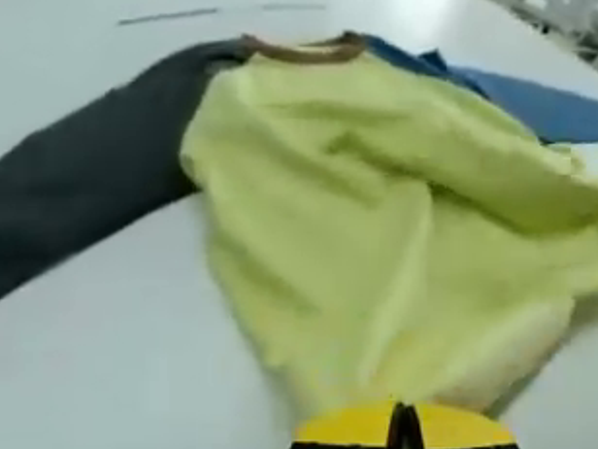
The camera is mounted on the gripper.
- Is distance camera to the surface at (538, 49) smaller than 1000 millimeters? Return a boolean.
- True
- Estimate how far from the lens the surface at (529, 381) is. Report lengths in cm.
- 16.8 centimeters
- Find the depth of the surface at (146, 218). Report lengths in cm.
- 21.9 centimeters
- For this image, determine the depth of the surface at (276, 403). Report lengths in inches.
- 6.2 inches
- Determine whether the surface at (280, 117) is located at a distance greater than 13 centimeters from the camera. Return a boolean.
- True
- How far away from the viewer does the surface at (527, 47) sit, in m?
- 0.538 meters
